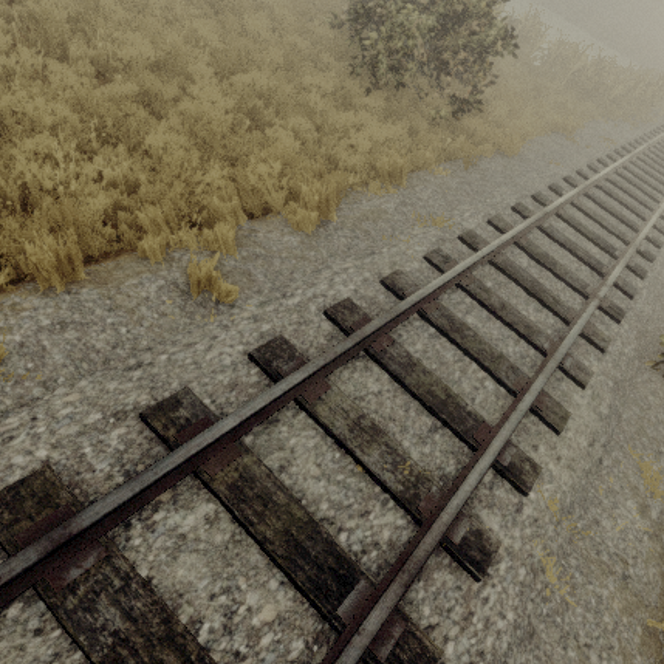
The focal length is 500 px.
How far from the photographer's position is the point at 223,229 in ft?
16.9

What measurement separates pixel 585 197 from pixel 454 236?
17.0 feet

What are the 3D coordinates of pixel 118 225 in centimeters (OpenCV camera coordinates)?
(-231, -117, 566)

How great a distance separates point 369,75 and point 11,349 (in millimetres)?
10215

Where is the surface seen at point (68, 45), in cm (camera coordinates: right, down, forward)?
(-378, -416, 758)

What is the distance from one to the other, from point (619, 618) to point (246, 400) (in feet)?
11.6

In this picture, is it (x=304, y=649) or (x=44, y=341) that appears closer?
(x=304, y=649)

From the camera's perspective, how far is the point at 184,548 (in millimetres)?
3065

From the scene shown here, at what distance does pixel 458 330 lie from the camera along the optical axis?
17.6 ft

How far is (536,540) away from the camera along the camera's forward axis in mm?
3897

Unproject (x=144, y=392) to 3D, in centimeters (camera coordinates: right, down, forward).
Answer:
(-133, 43, 369)

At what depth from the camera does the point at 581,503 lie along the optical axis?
4.51 metres

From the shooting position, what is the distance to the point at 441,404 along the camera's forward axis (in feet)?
14.8

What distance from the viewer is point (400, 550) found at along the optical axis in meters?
3.49

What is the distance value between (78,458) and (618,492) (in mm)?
4847

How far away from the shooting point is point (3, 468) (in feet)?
10.0

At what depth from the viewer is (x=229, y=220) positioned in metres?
5.79

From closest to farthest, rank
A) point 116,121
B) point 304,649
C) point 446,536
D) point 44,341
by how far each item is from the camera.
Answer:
1. point 304,649
2. point 446,536
3. point 44,341
4. point 116,121

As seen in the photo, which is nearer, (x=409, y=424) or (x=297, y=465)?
(x=297, y=465)

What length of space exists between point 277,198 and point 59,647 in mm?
5123

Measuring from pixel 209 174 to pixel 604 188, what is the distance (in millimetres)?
9146

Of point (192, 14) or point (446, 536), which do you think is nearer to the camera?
point (446, 536)

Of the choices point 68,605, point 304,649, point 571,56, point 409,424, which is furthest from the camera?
point 571,56
